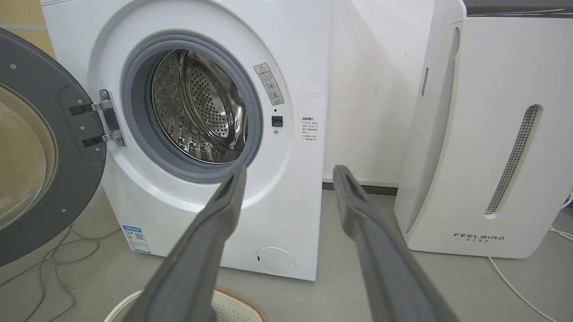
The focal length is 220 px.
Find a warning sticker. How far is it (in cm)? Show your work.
Pixel: (261, 68)
Opposite edges: (260, 64), (279, 103)
Apparent span = sqrt((279 - 260)**2 + (103 - 64)**2) = 43 px
Physical span ~ 8.0 cm
Depth = focal length * physical span / apparent span = 220 * 8.0 / 43 = 40.9 cm
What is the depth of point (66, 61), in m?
0.462
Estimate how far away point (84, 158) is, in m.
0.478
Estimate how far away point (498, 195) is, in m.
0.568
